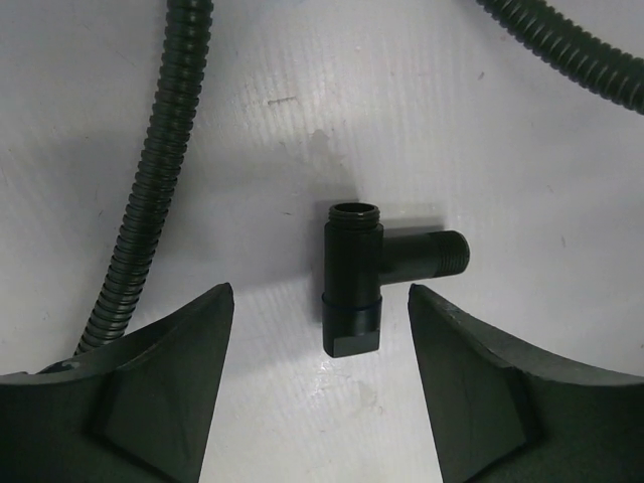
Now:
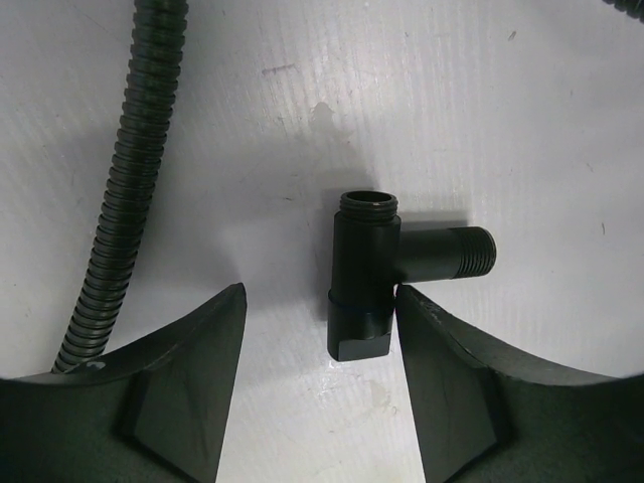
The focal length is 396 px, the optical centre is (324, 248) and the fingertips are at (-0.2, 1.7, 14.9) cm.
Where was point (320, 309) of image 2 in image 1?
[315, 312]
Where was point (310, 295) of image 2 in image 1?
[305, 299]
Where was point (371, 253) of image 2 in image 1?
[361, 259]
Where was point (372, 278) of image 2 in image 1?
[360, 280]
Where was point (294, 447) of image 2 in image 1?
[287, 446]
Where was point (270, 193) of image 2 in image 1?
[271, 209]
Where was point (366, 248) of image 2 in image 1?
[357, 255]
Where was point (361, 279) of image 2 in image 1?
[353, 282]
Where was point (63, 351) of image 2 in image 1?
[83, 342]
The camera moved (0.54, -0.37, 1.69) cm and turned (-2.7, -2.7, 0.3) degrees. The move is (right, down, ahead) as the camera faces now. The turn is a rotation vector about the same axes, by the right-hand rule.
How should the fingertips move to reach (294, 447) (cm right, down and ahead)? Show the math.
Match in image 1: (287, 446)
Lens distortion: small
Without the rotation = (287, 446) rotated by (2.7, 2.7, -0.3) degrees = (307, 423)
Parallax in y = 423 − 447 = -24 px
Pixels from centre = 423 − 248 = 175 px
Depth = (focal length × move down − pixels from centre × move ahead) / parallax = (396 × (-0.37) − 175 × 1.69) / (-24) = (-146.52 − 295.75) / (-24) = -442.27 / (-24) = 18.4 cm
Right of the camera = (x − centre x) × depth / focal length = (294 − 324) × 18.4 / 396 = -1.4 cm
Down from the camera = (y − centre y) × depth / focal length = (447 − 248) × 18.4 / 396 = 9.2 cm
From the fingertips = (right, down, depth) − fingertips = (-1.4, 9.2, 18.4) − (-0.2, 1.7, 14.9) = (-1.2, 7.5, 3.5) cm
Would the fingertips close on that exact spot? no
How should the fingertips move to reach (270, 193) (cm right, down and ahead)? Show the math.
Match in image 1: (271, 209)
Lens distortion: small
Without the rotation = (271, 209) rotated by (2.7, 2.7, -0.3) degrees = (289, 191)
Parallax in x = 289 − 270 = 19 px
Pixels from centre = 289 − 324 = -35 px
Depth = (focal length × move right − pixels from centre × move ahead) / parallax = (396 × 0.54 − (-35) × 1.69) / 19 = (213.84 − (-59.15)) / 19 = 272.99 / 19 = 14.4 cm
Right of the camera = (x − centre x) × depth / focal length = (270 − 324) × 14.4 / 396 = -2.0 cm
Down from the camera = (y − centre y) × depth / focal length = (193 − 248) × 14.4 / 396 = -2.0 cm
From the fingertips = (right, down, depth) − fingertips = (-2.0, -2.0, 14.4) − (-0.2, 1.7, 14.9) = (-1.8, -3.7, -0.5) cm
Would the fingertips close on that exact spot? no
